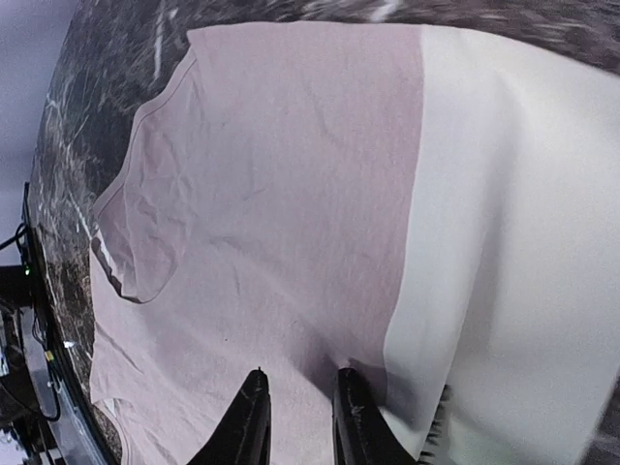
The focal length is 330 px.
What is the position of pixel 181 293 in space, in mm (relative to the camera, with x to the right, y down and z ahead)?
(-54, 27, 142)

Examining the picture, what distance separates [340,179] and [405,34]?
0.048 metres

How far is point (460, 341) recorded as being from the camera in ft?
0.242

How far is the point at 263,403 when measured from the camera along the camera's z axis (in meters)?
0.080

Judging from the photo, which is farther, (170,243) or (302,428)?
(170,243)

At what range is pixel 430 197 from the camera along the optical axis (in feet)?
0.259

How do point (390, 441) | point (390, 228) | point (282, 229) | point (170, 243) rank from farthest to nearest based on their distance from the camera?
point (170, 243), point (282, 229), point (390, 228), point (390, 441)

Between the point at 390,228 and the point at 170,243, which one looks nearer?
the point at 390,228

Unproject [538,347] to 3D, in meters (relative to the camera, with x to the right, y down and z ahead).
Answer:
(0.058, 0.028, 0.064)

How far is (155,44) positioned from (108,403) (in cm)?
27.6

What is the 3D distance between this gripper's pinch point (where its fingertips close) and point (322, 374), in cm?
1.1

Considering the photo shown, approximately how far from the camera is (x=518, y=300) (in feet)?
0.221

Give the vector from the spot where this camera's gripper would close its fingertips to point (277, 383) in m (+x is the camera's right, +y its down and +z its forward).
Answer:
(-0.009, 0.001, 0.015)

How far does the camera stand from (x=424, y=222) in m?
0.080

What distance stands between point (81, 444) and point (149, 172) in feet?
1.341

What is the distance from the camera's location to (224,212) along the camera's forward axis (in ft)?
0.401

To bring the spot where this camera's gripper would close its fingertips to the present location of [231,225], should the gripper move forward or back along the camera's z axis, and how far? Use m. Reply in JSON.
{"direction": "forward", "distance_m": 0.026}

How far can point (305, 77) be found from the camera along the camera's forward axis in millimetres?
101

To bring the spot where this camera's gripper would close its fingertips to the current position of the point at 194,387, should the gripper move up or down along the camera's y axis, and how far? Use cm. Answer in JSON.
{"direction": "down", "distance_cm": 2.2}

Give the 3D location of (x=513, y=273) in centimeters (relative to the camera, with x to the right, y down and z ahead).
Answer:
(5.1, 1.0, 6.8)

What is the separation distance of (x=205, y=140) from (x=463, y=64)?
0.100m

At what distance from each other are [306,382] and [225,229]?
62 mm

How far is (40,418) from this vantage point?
562 mm

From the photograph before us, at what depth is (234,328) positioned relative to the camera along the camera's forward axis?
12.1 centimetres

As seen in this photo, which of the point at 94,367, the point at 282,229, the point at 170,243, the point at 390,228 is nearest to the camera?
the point at 390,228

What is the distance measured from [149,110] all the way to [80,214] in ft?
0.431

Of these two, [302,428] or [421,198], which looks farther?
[302,428]
